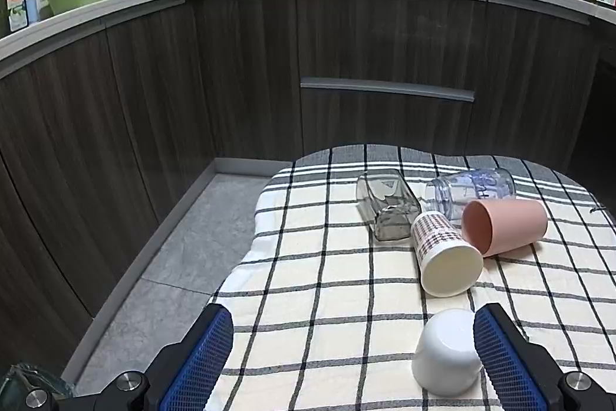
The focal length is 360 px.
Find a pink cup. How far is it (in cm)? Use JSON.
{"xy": [503, 225], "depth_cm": 41.4}
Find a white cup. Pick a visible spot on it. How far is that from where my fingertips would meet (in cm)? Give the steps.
Where the fingertips would meet: pixel (353, 306), depth ≈ 13.1 cm
White cup: pixel (450, 263), depth ≈ 37.7 cm
Ahead = object depth − fingertip depth = 37.7 − 13.1 = 24.6 cm
Right of the fingertips ≈ 10.4 cm
Down from the fingertips ≈ 2.0 cm
Distance = √(ahead² + right² + down²) = √(24.6² + 10.4² + 2.0²) = 26.8 cm
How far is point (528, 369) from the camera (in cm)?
7.8
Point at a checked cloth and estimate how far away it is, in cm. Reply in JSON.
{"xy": [319, 401], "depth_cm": 29.9}
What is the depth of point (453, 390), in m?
0.296
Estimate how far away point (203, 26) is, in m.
1.087
